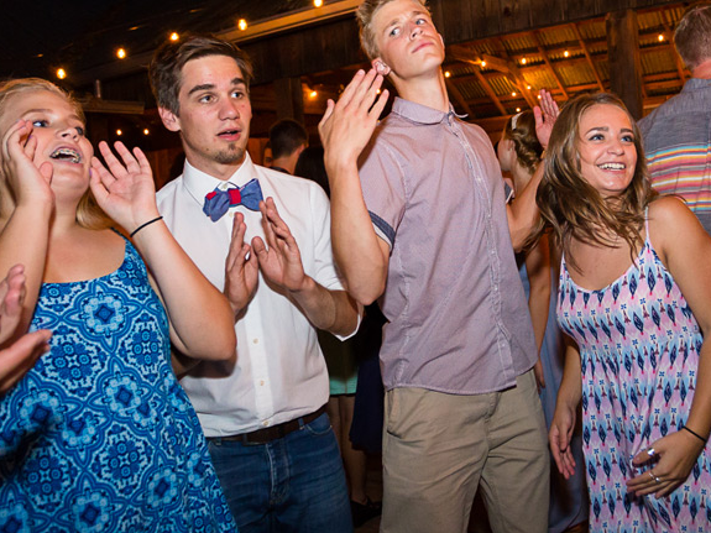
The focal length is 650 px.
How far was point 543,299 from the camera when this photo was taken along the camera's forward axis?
2918 mm

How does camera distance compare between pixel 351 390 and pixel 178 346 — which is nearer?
pixel 178 346

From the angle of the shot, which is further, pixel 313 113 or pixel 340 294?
pixel 313 113

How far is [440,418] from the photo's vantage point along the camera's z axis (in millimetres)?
2049

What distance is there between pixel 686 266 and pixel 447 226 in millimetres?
759

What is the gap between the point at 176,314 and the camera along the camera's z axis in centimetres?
181

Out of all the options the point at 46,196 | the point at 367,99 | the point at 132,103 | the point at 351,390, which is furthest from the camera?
the point at 132,103

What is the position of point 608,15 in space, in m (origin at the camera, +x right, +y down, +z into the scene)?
(2.07, -2.06, 4.95)

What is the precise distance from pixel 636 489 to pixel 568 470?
0.50 meters

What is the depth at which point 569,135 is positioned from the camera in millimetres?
2134

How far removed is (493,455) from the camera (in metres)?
2.16

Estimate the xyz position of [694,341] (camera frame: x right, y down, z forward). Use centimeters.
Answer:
(104, 23, 186)

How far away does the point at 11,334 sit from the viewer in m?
1.26

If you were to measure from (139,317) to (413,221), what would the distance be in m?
0.86

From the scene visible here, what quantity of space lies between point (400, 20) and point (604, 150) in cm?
84

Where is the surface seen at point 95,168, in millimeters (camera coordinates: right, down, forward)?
(-683, -269, 1890)

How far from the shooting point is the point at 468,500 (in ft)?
6.94

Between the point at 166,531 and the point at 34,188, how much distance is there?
84cm

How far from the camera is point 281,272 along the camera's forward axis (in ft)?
6.67

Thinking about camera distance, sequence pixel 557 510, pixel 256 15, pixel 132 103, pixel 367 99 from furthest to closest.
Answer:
1. pixel 132 103
2. pixel 256 15
3. pixel 557 510
4. pixel 367 99

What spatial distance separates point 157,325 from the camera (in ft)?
5.82

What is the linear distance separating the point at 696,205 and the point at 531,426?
50.7 inches

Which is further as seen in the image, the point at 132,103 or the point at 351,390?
the point at 132,103
